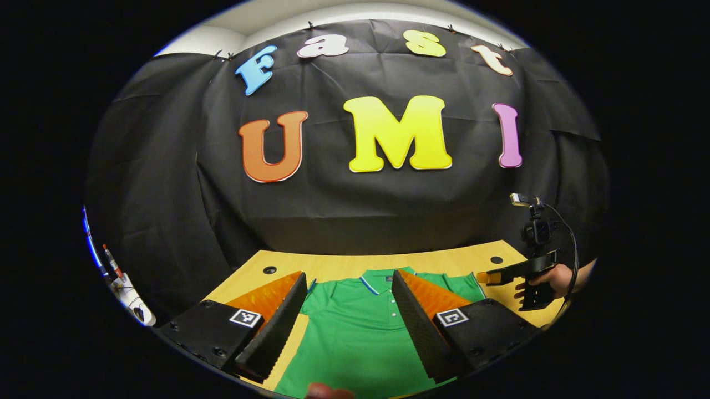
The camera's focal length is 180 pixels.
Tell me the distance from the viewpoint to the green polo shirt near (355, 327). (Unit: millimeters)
294
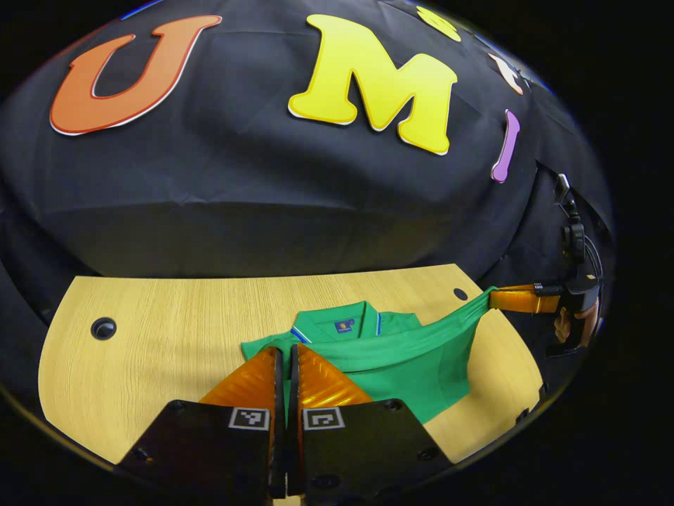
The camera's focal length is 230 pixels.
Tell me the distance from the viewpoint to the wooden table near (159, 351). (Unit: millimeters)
216
